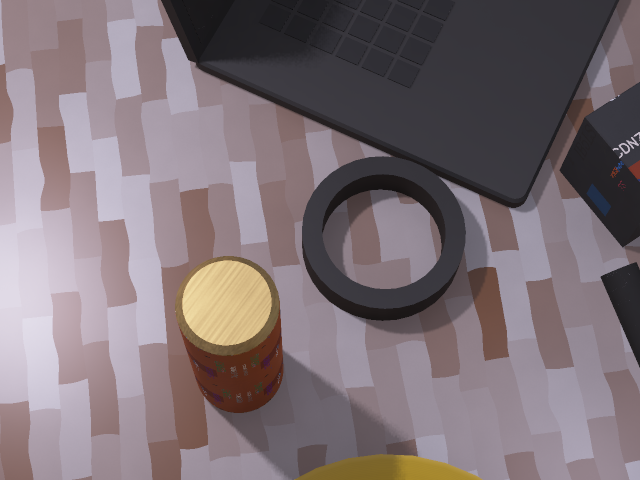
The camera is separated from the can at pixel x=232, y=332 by 23.7 inches.
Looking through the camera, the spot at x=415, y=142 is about 30.6 inches away.
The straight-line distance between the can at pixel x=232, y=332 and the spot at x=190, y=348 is 1.2 inches.
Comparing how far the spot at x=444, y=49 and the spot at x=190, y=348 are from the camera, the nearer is the spot at x=190, y=348.
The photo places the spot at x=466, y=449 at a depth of 28.2 inches.
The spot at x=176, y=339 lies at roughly 29.1 inches from the camera.
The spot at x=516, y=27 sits 31.8 inches from the camera.
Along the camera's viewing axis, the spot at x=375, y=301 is 28.5 inches out.
